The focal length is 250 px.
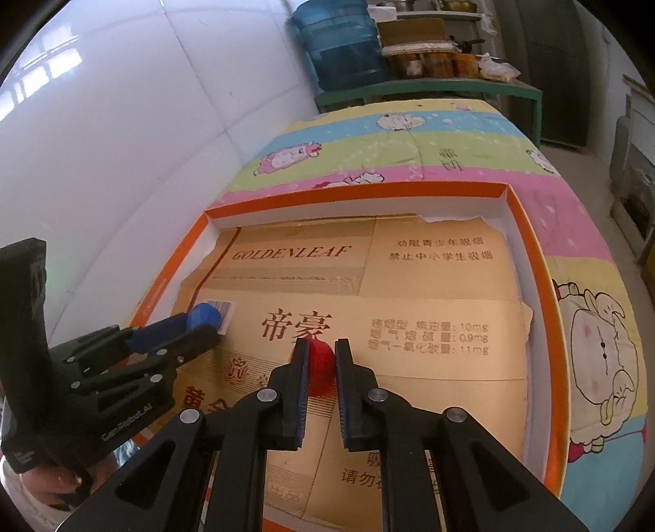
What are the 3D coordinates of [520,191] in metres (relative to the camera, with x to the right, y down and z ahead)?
(0.193, -0.087, 0.179)

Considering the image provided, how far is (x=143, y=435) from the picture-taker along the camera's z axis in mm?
115

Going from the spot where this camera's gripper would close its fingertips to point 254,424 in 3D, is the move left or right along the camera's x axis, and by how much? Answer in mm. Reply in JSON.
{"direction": "left", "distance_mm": 20}

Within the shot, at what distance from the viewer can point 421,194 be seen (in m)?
0.178

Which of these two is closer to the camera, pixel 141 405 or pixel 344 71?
pixel 141 405

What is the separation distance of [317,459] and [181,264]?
22.0cm

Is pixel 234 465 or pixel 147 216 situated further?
pixel 147 216

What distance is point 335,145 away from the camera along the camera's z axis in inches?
13.81

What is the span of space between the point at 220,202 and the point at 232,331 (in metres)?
0.241

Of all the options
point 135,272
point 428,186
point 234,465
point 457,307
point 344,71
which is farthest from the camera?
point 344,71

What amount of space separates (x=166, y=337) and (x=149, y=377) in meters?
0.068

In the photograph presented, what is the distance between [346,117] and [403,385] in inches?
20.69

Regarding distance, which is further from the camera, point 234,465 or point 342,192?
point 342,192

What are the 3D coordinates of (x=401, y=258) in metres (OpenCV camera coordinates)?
(0.055, -0.015, 0.169)

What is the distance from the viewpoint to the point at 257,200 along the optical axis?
23.1 cm

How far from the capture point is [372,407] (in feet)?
0.224

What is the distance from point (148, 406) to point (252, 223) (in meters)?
0.204

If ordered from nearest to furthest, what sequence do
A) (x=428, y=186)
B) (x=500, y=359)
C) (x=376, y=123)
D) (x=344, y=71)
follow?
(x=500, y=359)
(x=428, y=186)
(x=376, y=123)
(x=344, y=71)

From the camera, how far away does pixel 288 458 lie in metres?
0.110

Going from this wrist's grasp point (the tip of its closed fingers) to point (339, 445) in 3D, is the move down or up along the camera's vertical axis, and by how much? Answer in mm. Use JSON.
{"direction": "down", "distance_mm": 47}

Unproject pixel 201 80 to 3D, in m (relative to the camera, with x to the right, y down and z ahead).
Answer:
(-0.217, -0.358, 0.308)

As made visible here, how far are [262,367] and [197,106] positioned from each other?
428 millimetres

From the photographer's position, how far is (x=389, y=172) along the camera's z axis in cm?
25.3

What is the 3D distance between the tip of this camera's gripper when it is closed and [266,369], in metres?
0.044

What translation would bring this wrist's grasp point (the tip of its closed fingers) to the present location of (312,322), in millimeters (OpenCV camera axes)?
(-7, -10, 27)

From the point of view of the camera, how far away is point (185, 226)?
0.335 metres

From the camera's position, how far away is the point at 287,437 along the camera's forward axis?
0.197 ft
